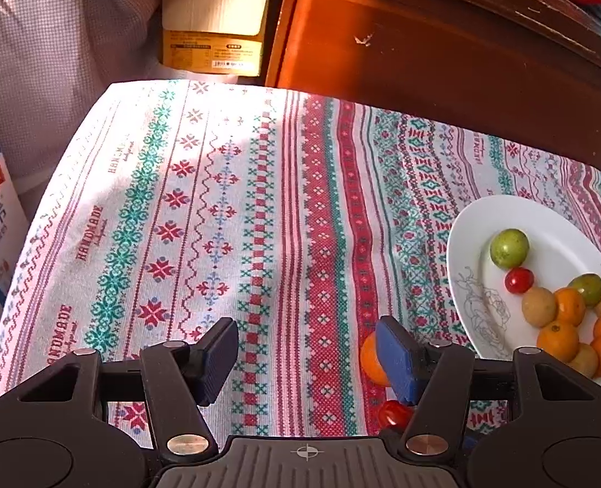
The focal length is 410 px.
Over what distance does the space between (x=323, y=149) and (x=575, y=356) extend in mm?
249

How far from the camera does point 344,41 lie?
323 mm

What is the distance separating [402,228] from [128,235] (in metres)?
0.188

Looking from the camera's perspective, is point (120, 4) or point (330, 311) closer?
point (330, 311)

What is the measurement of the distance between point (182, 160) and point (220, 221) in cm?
6.2

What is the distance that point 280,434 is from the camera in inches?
7.49

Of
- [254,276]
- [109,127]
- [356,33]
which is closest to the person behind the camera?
[254,276]

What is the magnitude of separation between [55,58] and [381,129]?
1.175 ft

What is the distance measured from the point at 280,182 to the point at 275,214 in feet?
0.099

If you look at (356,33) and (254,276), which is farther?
(356,33)

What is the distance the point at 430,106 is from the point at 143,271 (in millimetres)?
301

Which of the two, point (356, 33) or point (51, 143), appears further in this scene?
point (51, 143)

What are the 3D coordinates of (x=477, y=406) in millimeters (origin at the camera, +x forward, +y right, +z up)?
(219, 107, -101)

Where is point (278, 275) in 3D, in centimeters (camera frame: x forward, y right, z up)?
(24.1, -1.3, -1.9)

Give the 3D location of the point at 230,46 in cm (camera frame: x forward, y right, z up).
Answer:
(46.0, -8.8, 24.5)

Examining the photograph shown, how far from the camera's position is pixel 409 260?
27.2 cm

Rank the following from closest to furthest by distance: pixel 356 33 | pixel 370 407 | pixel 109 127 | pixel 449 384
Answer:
pixel 449 384, pixel 370 407, pixel 109 127, pixel 356 33

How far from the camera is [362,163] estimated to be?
324mm

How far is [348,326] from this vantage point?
0.236 meters

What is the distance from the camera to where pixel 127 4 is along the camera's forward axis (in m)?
0.367

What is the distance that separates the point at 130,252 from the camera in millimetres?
230

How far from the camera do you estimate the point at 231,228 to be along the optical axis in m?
0.260

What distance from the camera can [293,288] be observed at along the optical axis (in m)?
0.242
